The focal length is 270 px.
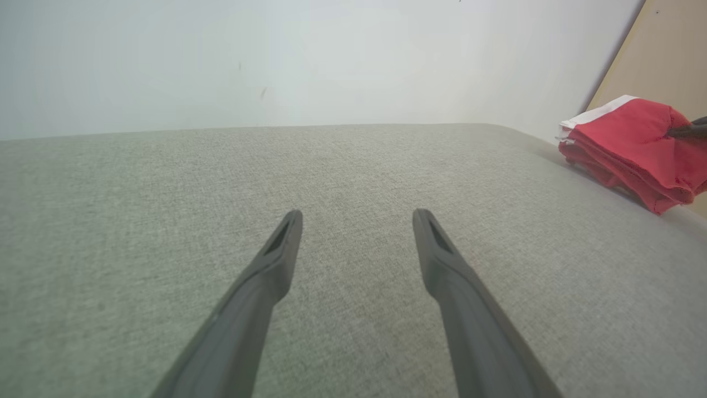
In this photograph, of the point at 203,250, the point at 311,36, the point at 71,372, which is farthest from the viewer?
the point at 311,36

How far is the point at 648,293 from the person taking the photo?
160 millimetres

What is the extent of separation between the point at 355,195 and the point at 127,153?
16.5 centimetres

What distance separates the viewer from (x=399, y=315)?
0.110 m

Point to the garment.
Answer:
(627, 142)

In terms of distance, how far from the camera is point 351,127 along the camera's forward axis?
345mm

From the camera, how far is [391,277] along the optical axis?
0.416 feet

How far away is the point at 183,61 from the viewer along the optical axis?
0.363m

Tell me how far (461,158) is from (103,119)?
0.453 metres

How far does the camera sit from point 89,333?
8.1 cm

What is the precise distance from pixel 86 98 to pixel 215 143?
25.5cm

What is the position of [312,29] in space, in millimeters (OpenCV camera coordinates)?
(-65, -270, 433)

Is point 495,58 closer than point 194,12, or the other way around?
point 194,12

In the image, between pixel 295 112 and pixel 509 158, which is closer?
pixel 509 158

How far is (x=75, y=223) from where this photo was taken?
0.385 feet

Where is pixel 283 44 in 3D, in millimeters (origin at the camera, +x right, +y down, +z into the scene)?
(-109, -239, 421)

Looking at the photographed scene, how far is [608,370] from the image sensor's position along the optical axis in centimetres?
11.0

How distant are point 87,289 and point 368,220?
12.8 centimetres
